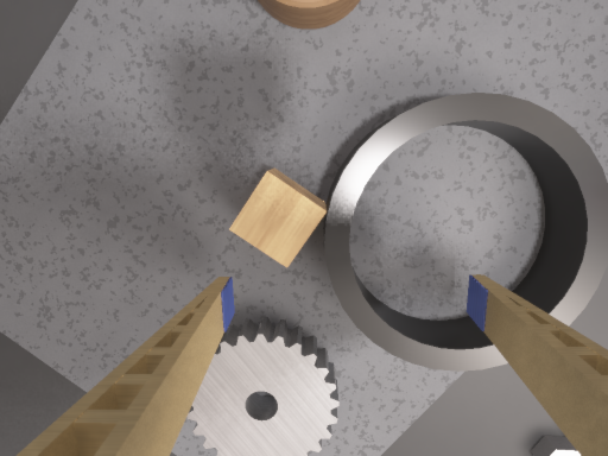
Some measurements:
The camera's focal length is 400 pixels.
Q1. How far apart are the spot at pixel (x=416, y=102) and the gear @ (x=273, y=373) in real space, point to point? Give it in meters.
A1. approximately 0.113 m

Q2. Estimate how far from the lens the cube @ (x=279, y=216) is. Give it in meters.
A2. approximately 0.130 m

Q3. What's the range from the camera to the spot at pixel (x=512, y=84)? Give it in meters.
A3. approximately 0.142 m

